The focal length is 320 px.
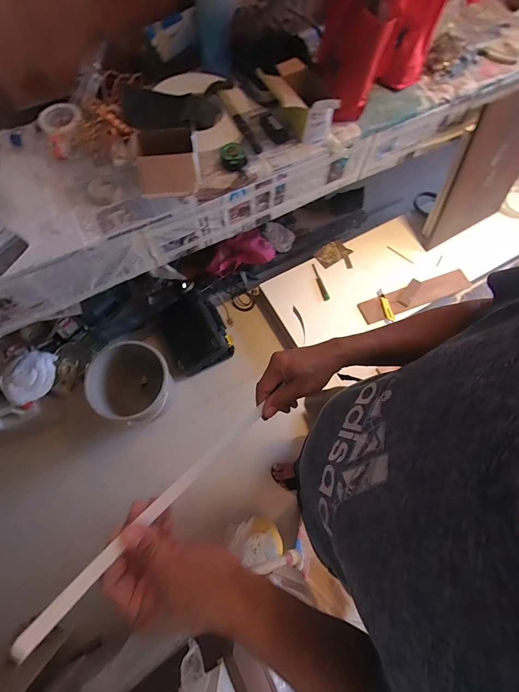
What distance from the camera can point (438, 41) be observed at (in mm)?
1158

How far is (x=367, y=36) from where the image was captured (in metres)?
0.83

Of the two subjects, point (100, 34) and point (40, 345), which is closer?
point (100, 34)

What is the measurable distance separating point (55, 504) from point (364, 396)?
182.8 centimetres

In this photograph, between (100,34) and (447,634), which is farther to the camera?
(100,34)

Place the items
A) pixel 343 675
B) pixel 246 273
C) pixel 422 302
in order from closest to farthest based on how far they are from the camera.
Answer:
pixel 343 675
pixel 422 302
pixel 246 273

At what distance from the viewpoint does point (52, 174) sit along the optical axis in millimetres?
908

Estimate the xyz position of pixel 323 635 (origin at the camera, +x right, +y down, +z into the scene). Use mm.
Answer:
(65, 295, 322)

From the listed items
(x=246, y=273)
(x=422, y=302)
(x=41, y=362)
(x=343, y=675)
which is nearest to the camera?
(x=343, y=675)

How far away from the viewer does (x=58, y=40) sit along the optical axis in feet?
3.04

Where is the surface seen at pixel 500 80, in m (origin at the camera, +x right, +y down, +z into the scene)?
(0.834, -0.917, 1.092)

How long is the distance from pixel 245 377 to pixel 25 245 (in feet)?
3.92

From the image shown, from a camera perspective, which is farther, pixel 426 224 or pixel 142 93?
pixel 426 224

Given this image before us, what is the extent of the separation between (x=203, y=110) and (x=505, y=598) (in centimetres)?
126.0

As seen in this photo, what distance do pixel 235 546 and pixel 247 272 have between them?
1.24 m

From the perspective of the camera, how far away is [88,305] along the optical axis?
1.55m

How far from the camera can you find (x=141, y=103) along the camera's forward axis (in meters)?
0.96

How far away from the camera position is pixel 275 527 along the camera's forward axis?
1.23 metres

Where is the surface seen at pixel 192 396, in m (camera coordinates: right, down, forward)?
(-0.328, 0.246, 1.536)

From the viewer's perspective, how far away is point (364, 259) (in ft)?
5.30

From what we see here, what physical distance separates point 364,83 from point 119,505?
2087 mm

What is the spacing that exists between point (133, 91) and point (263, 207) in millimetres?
507

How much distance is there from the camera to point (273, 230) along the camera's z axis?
5.651 ft
